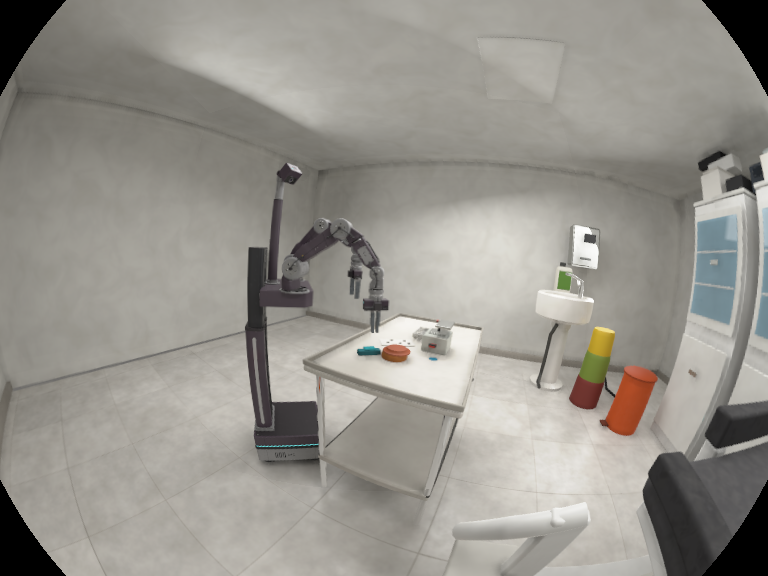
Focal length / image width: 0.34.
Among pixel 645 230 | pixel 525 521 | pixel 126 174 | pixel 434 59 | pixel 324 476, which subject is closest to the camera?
pixel 525 521

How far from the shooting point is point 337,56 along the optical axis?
1.394m

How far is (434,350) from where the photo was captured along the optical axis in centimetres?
124.6

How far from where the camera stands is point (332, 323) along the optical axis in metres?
4.527

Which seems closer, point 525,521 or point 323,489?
point 525,521

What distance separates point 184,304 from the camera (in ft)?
8.472

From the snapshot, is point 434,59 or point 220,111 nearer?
point 434,59

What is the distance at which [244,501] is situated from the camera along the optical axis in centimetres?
90.9

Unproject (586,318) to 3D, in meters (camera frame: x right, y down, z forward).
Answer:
(2.118, 0.319, 2.114)

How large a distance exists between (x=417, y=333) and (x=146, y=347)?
3.090m

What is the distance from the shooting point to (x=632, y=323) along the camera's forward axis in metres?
2.586

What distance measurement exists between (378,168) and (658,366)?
588.4cm

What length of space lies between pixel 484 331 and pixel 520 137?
2.702 meters

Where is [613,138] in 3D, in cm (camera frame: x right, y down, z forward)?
(239.0, -155.7, 160.2)

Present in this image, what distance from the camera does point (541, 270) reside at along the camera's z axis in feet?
10.475

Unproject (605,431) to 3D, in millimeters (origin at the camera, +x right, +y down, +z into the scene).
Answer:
(2031, 1316, 1484)

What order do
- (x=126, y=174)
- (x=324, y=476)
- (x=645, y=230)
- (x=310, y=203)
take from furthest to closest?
(x=310, y=203), (x=645, y=230), (x=126, y=174), (x=324, y=476)

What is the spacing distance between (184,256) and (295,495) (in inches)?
113.91

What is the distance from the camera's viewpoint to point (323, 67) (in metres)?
1.531

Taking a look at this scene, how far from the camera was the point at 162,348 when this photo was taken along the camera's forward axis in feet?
7.529

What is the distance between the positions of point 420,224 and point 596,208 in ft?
9.072

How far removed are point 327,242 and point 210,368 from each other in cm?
225.0

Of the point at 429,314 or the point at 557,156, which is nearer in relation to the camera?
the point at 557,156
